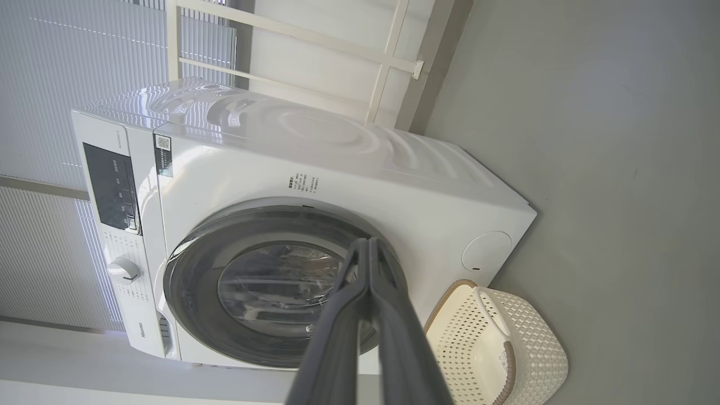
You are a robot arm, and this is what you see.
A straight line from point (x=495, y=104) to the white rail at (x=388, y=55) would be 52.4 centimeters long.
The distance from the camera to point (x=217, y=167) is 38.9 centimeters.
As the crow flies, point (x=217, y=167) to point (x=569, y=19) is 72.9 centimeters.
